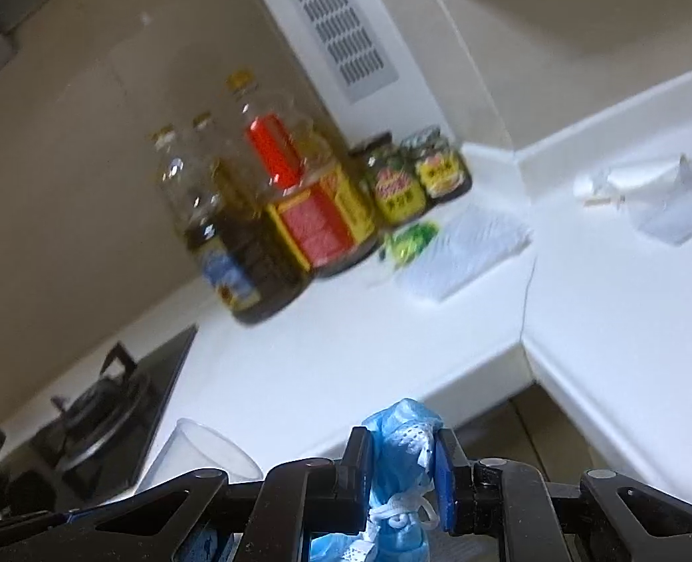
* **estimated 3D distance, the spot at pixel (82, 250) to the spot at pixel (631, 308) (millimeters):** 898
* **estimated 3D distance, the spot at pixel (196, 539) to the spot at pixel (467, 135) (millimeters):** 657
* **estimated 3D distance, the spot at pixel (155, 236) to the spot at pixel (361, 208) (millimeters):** 425
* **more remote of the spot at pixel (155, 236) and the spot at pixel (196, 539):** spot at pixel (155, 236)
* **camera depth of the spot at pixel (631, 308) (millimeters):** 288
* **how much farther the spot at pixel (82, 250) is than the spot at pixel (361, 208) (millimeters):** 199
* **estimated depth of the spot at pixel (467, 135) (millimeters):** 651
